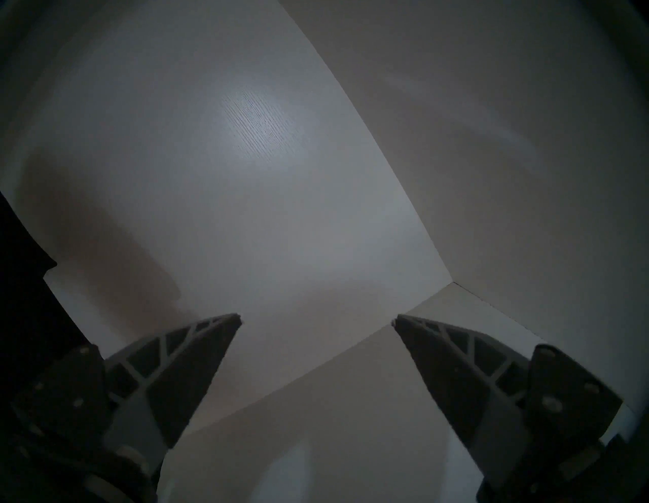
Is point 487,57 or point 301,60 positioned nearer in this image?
point 487,57

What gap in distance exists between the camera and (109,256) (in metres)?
0.431

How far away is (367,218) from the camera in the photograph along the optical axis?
1.471 feet

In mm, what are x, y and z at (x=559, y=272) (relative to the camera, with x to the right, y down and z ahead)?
(220, 22, 192)

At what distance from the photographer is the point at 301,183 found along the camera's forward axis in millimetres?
427

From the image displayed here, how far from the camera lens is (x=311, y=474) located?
0.986 feet

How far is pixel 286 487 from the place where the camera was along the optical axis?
0.977 ft

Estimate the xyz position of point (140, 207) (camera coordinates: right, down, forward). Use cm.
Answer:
(-32.9, -7.3, 41.5)

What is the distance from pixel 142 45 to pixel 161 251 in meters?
0.387

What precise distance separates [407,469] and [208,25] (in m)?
0.718

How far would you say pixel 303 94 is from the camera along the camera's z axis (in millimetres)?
395

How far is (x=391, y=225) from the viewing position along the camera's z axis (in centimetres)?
45.4

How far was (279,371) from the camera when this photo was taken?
20.11 inches

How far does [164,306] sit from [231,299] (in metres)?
0.138

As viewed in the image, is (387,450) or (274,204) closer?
(387,450)

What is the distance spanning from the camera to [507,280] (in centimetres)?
29.1

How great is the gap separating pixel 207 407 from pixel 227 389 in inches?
3.26

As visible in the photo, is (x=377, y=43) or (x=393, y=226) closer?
(x=377, y=43)

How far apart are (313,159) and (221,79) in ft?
0.677

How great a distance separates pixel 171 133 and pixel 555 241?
54.1cm

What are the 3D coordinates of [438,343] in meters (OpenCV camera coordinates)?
(0.041, 0.033, 0.081)

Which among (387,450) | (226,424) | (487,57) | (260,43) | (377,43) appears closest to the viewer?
(487,57)

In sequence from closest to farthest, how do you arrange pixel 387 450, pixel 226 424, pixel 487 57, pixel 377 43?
pixel 487 57, pixel 377 43, pixel 387 450, pixel 226 424
